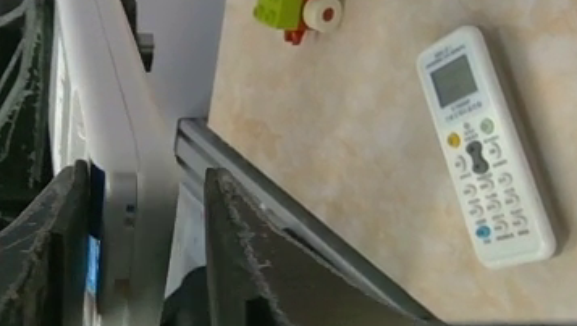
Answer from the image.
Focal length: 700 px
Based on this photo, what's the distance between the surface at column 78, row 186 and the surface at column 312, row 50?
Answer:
44.6 cm
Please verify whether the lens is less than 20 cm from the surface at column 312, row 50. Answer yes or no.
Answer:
no
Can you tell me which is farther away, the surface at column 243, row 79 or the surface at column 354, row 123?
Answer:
the surface at column 243, row 79
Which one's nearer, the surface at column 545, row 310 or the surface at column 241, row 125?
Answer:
the surface at column 545, row 310
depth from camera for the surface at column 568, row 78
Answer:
38.7 cm
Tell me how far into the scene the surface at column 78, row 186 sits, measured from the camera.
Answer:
12.4 cm
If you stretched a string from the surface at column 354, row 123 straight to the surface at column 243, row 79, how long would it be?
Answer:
15.7 cm
